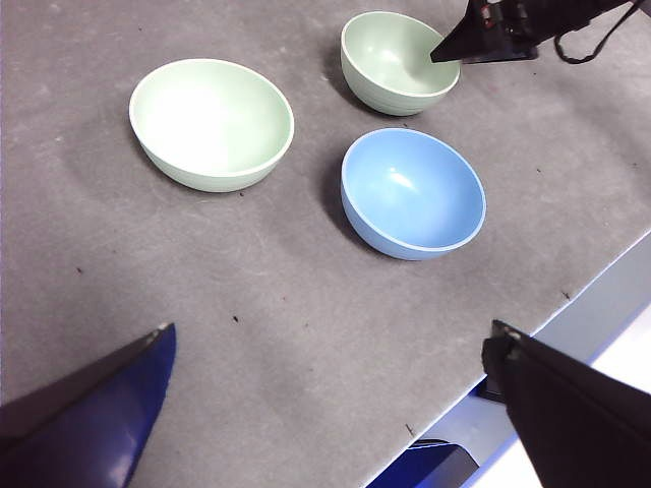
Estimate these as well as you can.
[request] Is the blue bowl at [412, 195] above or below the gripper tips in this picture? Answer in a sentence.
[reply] The blue bowl at [412, 195] appears above the gripper tips in the picture.
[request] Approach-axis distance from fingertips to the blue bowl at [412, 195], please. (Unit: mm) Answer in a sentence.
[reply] Only counting the approach direction, the blue bowl at [412, 195] is forward of the fingertip plane by 340 millimeters.
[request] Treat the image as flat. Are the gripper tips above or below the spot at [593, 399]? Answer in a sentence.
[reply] The gripper tips appear above the spot at [593, 399] in the image.
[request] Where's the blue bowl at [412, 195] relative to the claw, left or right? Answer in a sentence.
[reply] From the hand's current position, the blue bowl at [412, 195] is to the right.
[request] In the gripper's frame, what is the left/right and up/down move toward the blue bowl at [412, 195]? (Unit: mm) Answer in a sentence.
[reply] The in-plane displacement from the gripper axis to the blue bowl at [412, 195] amounts to 80 millimeters to the right and 45 millimeters down.
